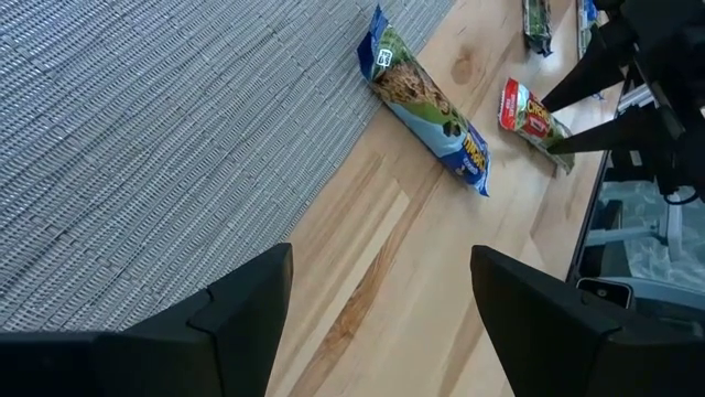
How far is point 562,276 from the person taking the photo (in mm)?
357

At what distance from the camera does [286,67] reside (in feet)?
0.52

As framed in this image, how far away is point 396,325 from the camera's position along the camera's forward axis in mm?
202

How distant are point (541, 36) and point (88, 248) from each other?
0.35m

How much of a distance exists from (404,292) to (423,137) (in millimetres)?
91

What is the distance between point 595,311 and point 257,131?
0.427 feet

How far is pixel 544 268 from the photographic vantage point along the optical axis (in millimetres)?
329

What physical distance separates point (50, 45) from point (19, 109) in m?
0.02

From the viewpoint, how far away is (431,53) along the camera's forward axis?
0.23 meters

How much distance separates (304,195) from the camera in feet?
0.54

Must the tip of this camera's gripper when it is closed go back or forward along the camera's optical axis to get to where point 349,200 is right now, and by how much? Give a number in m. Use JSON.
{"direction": "forward", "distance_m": 0.072}

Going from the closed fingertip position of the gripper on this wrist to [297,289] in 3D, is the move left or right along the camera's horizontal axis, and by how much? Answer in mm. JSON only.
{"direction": "left", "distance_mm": 36}

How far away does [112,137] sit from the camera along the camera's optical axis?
0.12m

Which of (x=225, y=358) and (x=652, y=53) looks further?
(x=652, y=53)

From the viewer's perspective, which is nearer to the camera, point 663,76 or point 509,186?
point 663,76

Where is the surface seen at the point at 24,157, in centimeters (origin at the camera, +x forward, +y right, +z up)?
(10.2, -9.6, 1.3)

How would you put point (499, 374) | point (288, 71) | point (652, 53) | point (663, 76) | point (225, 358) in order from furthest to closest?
point (499, 374) → point (663, 76) → point (652, 53) → point (288, 71) → point (225, 358)

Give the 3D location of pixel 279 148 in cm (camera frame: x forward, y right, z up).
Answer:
(15.6, -3.3, 2.3)

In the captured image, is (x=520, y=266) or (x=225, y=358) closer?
(x=225, y=358)

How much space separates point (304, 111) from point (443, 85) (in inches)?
4.47

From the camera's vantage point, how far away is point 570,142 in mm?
293

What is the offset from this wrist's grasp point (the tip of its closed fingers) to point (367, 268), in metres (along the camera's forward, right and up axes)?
(0.080, -0.004, -0.016)

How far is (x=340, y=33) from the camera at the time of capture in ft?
0.59

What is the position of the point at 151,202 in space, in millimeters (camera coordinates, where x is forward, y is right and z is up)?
(124, -71, 0)

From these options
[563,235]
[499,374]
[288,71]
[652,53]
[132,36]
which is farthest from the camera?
[563,235]

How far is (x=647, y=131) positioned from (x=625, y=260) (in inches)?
52.86

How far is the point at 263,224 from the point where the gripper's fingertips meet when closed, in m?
0.07
